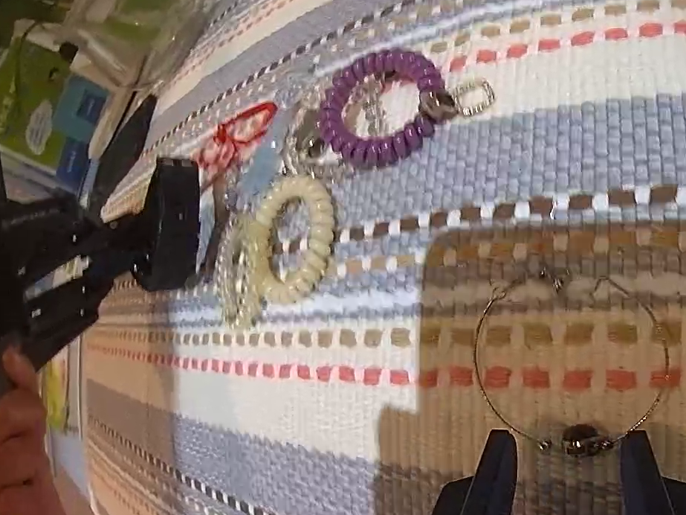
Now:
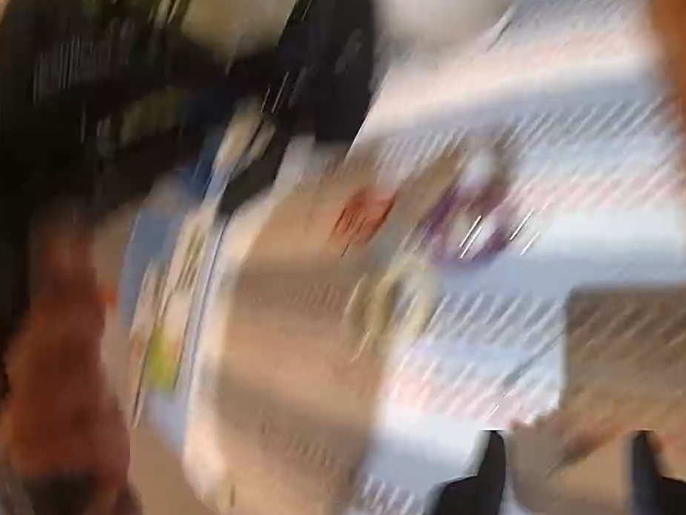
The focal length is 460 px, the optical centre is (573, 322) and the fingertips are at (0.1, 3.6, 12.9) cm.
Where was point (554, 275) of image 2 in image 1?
[515, 156]
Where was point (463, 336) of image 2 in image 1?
[381, 267]
